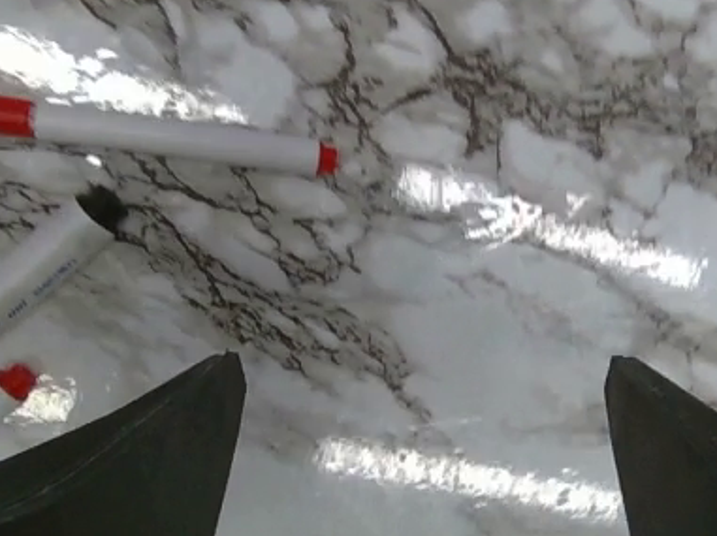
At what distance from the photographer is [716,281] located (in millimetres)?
235

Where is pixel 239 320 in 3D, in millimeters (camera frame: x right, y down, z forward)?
(-32, 14, 207)

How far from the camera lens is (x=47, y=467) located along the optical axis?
0.10m

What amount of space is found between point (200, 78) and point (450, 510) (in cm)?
14.5

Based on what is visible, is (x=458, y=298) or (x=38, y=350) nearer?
(x=38, y=350)

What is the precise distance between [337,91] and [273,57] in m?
0.02

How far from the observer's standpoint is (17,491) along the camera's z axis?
0.285ft

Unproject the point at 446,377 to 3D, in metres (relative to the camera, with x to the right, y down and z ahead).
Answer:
(0.027, 0.033, 0.221)

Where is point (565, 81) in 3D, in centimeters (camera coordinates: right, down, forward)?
(6.2, -5.6, 21.6)

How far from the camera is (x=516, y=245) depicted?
0.22m

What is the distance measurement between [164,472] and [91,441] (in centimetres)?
1.4

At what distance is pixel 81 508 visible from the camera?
0.297 ft

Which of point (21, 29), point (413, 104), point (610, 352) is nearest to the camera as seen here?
point (21, 29)

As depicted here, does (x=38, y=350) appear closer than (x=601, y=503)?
Yes

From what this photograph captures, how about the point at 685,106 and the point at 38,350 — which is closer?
the point at 38,350

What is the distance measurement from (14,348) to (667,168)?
194mm

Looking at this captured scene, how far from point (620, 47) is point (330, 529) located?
0.556ft

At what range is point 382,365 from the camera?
0.709 feet

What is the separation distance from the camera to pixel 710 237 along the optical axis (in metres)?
0.23

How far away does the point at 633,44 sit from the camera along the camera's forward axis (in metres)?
0.22

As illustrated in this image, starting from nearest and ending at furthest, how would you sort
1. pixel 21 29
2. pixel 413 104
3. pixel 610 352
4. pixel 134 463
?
pixel 134 463 < pixel 21 29 < pixel 413 104 < pixel 610 352

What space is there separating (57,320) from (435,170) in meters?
0.11

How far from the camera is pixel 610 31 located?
0.22m
